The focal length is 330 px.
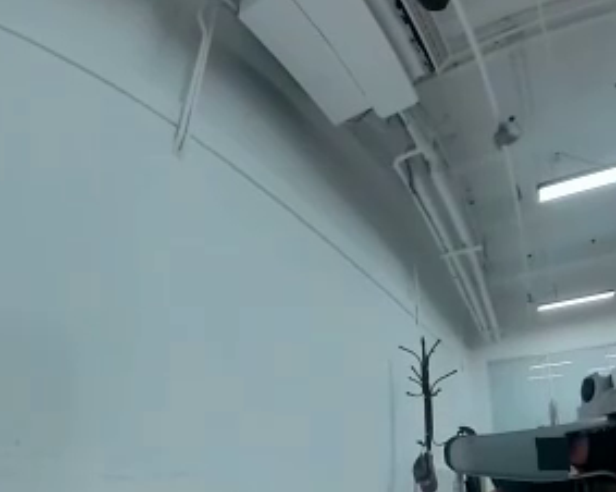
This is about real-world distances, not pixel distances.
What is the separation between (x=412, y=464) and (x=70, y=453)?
7.780 ft

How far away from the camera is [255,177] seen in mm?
1463

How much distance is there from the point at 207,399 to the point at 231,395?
102 mm

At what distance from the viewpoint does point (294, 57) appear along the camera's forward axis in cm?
168.0

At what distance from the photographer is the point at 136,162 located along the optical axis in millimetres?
949

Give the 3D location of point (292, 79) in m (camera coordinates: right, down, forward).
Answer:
(-0.075, -1.126, 2.242)

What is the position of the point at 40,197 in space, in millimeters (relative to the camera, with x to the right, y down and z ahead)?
(-632, -159, 663)

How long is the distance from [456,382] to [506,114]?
2.958 m

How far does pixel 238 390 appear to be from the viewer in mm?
970

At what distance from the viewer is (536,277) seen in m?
5.228

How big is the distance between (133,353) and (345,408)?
1.127m

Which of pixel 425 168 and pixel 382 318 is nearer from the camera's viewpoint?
pixel 382 318

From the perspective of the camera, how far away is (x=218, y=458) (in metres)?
0.810

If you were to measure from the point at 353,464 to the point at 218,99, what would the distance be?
1848 millimetres

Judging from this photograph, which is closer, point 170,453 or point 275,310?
point 170,453

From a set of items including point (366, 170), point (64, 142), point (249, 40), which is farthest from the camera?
point (366, 170)

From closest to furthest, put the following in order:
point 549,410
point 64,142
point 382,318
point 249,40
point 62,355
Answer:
point 62,355, point 64,142, point 249,40, point 382,318, point 549,410

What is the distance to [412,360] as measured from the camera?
2569 mm

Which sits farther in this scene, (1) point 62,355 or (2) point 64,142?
(2) point 64,142

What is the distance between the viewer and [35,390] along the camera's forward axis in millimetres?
495

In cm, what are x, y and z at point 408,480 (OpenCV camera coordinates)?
(79.2, 160.3, 196.2)

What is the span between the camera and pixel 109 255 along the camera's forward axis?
0.771 meters

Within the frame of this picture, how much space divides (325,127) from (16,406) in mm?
2400
